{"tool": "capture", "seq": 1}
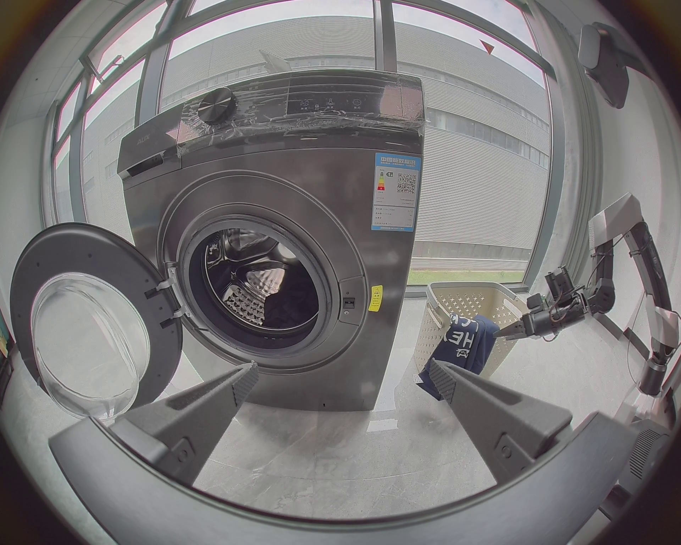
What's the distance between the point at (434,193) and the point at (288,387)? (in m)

1.160 meters.

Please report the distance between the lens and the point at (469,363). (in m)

0.404 meters.

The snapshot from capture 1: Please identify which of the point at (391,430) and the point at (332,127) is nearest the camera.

The point at (332,127).

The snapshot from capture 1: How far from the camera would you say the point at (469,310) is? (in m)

0.693 meters.

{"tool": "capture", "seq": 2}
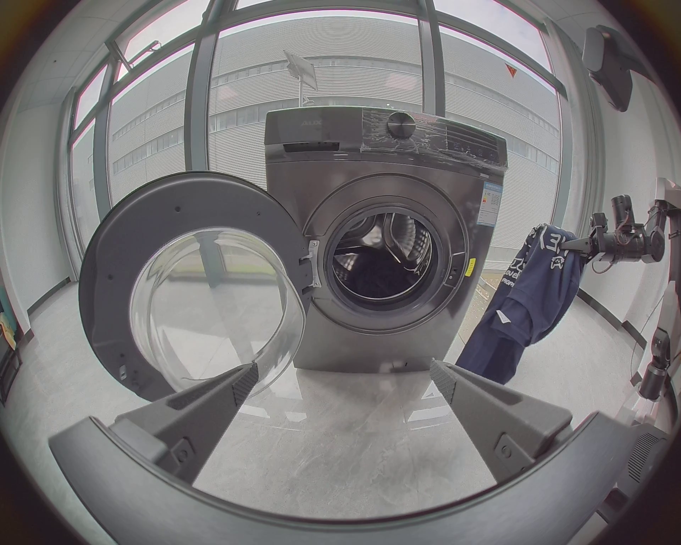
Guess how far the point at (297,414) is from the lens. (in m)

0.515 meters.

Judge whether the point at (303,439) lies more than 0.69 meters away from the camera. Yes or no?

No.

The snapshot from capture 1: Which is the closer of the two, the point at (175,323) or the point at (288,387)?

The point at (175,323).

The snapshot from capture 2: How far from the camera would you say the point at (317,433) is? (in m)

0.462 meters.

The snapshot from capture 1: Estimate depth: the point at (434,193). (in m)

0.962 meters.

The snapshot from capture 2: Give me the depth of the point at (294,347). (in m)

0.323 meters.

